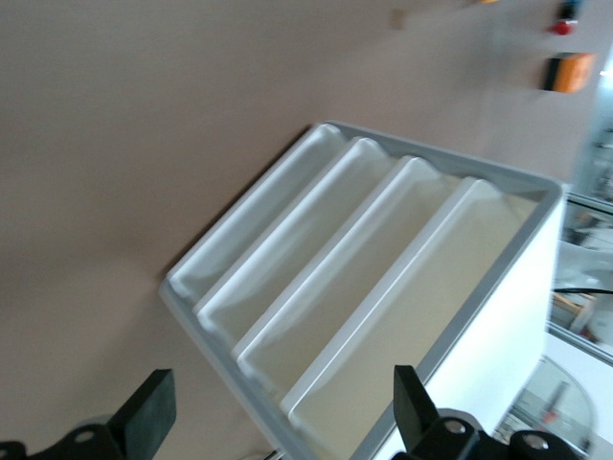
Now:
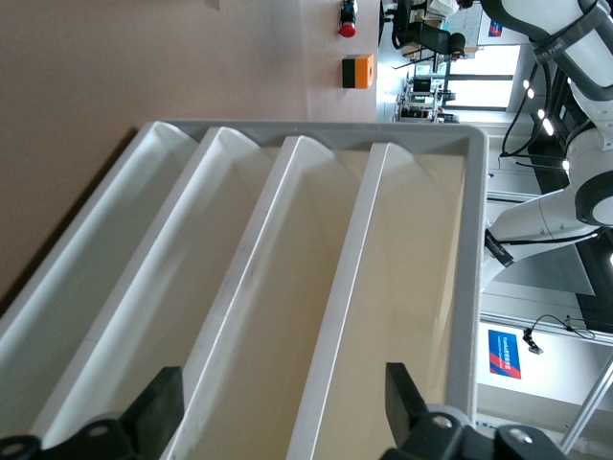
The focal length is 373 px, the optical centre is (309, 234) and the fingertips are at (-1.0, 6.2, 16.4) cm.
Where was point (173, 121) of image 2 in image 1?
[337, 124]
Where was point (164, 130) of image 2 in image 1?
[328, 130]
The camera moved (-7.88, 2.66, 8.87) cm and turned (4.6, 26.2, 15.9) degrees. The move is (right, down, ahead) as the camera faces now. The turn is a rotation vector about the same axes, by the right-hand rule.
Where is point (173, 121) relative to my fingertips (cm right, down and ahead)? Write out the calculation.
Same point in image 1: (337, 124)
Lens distortion: small
With the camera's turn undone = (337, 124) rotated by (-4.6, -26.2, -15.9) degrees = (132, 169)
Shift in y = 169 - 121 = 48 px
Pixels from centre = 169 - 234 = -65 px
Depth = (focal length * move down - pixels from centre * move ahead) / shift = (373 * 2.66 - (-65) * 8.87) / 48 = (992.18 - (-576.55)) / 48 = 1568.73 / 48 = 32.7 cm
Right of the camera = (x - centre x) * depth / focal length = (173 - 309) * 32.7 / 373 = -11.9 cm
Down from the camera = (y - centre y) * depth / focal length = (121 - 234) * 32.7 / 373 = -9.9 cm
Offset = (right, down, depth) - fingertips = (-11.9, -9.9, 32.7) - (-1.0, 6.2, 16.4) = (-10.9, -16.1, 16.3) cm
Would the fingertips close on that exact spot? no
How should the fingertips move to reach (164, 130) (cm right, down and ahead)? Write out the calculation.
Same point in image 1: (328, 130)
Lens distortion: small
With the camera's turn undone = (328, 130) rotated by (-4.6, -26.2, -15.9) degrees = (123, 177)
Shift in y = 177 - 130 = 47 px
Pixels from centre = 177 - 234 = -57 px
Depth = (focal length * move down - pixels from centre * move ahead) / shift = (373 * 2.66 - (-57) * 8.87) / 47 = (992.18 - (-505.59)) / 47 = 1497.77 / 47 = 31.9 cm
Right of the camera = (x - centre x) * depth / focal length = (164 - 309) * 31.9 / 373 = -12.4 cm
Down from the camera = (y - centre y) * depth / focal length = (130 - 234) * 31.9 / 373 = -8.9 cm
Offset = (right, down, depth) - fingertips = (-12.4, -8.9, 31.9) - (-1.0, 6.2, 16.4) = (-11.4, -15.1, 15.5) cm
Would the fingertips close on that exact spot? no
